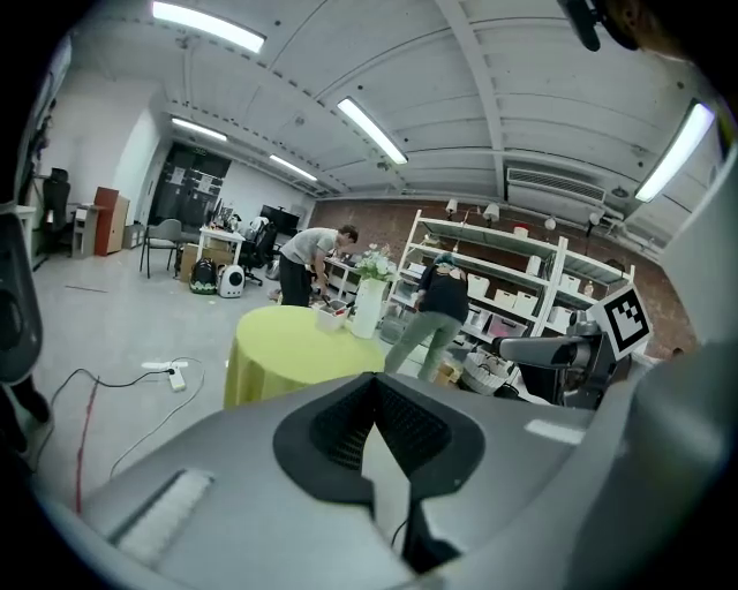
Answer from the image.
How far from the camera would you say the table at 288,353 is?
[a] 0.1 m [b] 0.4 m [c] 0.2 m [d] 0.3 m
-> [b]
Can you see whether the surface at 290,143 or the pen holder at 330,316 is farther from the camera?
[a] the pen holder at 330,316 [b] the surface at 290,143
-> [b]
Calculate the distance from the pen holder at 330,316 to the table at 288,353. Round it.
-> 0.2 m
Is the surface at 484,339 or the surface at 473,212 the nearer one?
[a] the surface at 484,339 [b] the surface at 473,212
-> [a]
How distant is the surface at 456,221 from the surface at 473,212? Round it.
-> 0.3 m
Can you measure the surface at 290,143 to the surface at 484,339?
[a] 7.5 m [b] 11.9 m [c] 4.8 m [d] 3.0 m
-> [c]
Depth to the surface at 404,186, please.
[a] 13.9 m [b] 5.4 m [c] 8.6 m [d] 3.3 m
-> [d]
